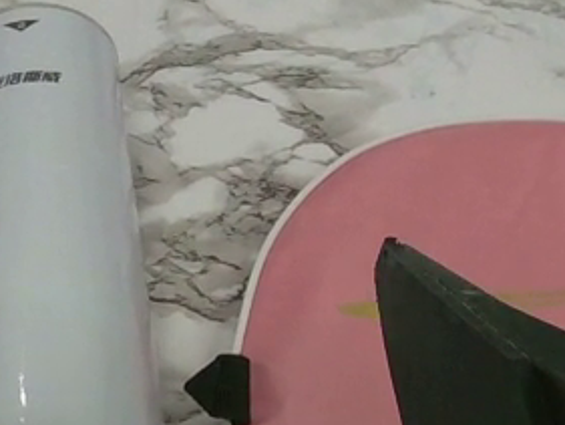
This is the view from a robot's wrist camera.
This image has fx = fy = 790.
> What's the as-the-crow-flies distance from the surface at (543, 135) to the surface at (153, 176)? [cm]
15.5
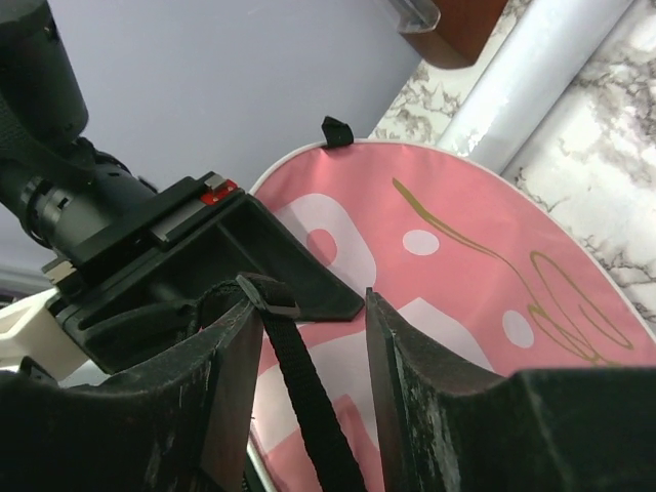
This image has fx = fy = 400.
> What's the as-the-crow-flies distance from the surface at (207, 114) to the surface at (370, 251)? [cm]
43.3
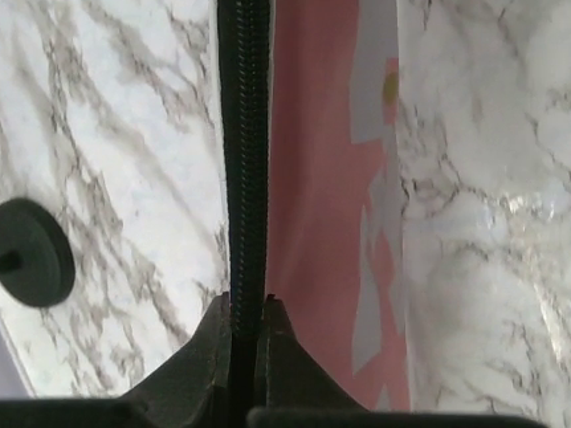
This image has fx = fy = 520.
> What's the as-the-crow-flies distance from the surface at (232, 184) to the surface at (101, 82)? [cm]
33.7
